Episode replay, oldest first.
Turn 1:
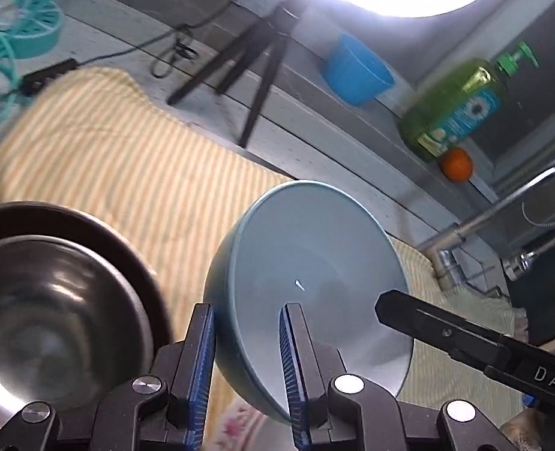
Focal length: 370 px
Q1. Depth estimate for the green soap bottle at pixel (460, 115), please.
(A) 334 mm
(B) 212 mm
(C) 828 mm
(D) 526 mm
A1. (D) 526 mm

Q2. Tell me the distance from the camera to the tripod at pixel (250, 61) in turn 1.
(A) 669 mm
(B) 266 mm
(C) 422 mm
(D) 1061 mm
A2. (C) 422 mm

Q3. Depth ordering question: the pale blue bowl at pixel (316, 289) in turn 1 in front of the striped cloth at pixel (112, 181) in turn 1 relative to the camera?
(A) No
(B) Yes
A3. (B) Yes

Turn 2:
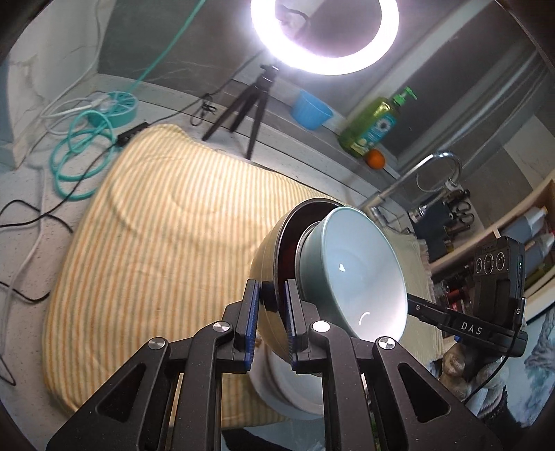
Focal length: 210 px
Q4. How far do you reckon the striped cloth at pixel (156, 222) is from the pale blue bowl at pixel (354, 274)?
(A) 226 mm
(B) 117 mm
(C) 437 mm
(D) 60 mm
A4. (A) 226 mm

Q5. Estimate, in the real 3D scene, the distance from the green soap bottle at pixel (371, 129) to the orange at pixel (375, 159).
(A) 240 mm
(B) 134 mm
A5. (B) 134 mm

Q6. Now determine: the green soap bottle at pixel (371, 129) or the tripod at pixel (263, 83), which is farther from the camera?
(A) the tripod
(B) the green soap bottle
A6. (B) the green soap bottle

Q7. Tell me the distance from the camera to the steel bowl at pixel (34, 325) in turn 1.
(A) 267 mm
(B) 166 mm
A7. (B) 166 mm

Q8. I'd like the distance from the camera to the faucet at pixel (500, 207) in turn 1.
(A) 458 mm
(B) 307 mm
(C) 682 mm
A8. (A) 458 mm

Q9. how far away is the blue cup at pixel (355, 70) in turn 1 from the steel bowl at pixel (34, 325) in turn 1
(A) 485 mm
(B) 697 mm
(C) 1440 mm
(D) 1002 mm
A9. (A) 485 mm

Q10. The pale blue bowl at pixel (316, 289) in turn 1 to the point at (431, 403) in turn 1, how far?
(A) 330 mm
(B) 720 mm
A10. (A) 330 mm

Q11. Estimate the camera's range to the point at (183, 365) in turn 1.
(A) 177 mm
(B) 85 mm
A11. (B) 85 mm

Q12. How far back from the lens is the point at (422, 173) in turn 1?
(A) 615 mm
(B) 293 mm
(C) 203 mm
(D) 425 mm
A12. (A) 615 mm

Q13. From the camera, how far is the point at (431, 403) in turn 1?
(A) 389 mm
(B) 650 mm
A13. (A) 389 mm

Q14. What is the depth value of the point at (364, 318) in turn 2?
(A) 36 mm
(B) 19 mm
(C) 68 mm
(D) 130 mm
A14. (D) 130 mm

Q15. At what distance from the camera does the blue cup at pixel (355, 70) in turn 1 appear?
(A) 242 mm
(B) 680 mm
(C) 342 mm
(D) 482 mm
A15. (D) 482 mm

